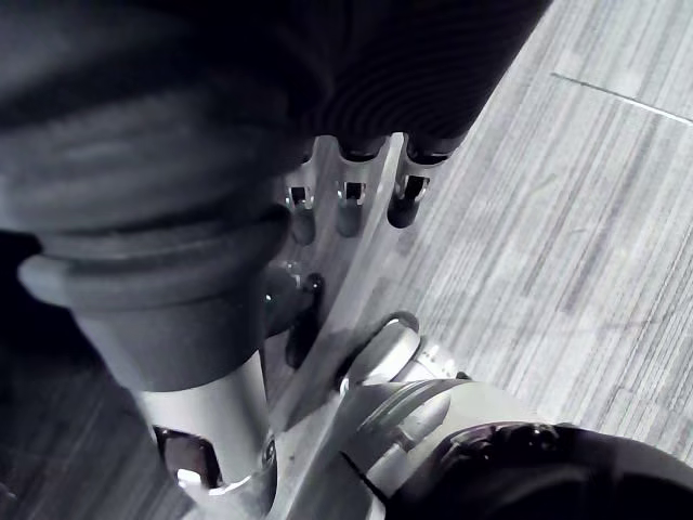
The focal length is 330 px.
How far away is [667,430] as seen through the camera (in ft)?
1.67

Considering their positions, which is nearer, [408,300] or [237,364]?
[237,364]

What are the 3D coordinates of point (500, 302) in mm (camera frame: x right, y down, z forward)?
(292, 53, 578)

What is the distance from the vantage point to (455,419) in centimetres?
18.2

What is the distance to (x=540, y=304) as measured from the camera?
0.57 metres

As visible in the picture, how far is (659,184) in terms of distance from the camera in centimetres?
54.7

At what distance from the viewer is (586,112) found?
583 millimetres

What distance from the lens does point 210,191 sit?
0.04 meters

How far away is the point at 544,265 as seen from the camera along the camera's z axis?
22.47 inches

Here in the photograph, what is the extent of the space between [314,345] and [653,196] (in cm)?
65.0

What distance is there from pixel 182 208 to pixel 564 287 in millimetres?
663

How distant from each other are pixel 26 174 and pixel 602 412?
0.72m

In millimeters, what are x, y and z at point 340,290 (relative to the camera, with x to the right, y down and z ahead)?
(9, 35, 639)

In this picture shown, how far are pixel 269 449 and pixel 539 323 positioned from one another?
60.3cm

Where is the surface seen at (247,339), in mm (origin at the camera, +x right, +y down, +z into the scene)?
(-17, 13, 63)

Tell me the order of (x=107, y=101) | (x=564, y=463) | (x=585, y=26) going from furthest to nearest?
1. (x=585, y=26)
2. (x=564, y=463)
3. (x=107, y=101)

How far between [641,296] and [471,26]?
688mm

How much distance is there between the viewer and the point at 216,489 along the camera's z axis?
0.07 meters

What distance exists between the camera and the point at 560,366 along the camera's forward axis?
550mm

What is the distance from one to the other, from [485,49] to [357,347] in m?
0.59

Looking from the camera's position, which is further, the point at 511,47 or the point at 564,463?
the point at 564,463

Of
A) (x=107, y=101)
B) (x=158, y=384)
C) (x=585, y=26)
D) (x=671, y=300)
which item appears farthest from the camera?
(x=585, y=26)

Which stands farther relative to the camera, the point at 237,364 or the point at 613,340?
the point at 613,340
